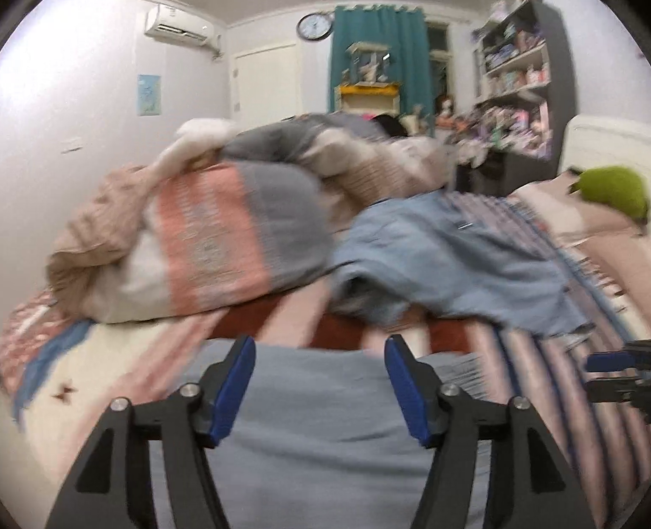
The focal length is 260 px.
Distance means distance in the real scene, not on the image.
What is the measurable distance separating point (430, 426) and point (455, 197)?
1230mm

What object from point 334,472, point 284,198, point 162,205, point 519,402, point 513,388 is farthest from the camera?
point 284,198

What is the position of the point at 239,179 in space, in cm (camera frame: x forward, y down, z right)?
(41.6, -14.7, -14.7)

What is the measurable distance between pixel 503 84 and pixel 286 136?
2.29 metres

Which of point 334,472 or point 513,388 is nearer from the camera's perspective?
point 334,472

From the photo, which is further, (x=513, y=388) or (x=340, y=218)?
(x=340, y=218)

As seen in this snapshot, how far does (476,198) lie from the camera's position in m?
1.11

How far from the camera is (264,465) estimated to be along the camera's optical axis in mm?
143

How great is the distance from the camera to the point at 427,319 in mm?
352

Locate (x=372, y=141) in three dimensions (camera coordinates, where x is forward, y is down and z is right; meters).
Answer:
(0.770, -0.398, 0.152)

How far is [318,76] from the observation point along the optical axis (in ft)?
7.91

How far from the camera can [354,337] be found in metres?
0.32

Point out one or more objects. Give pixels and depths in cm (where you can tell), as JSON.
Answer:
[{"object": "small green cushion", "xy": [615, 191]}, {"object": "rumpled duvet", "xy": [204, 240], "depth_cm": 37.2}]

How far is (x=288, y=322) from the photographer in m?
0.34

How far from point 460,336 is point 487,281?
12.4cm

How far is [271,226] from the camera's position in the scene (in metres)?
0.42

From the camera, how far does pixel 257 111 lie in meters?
2.74

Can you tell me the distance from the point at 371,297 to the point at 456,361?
5.50 inches
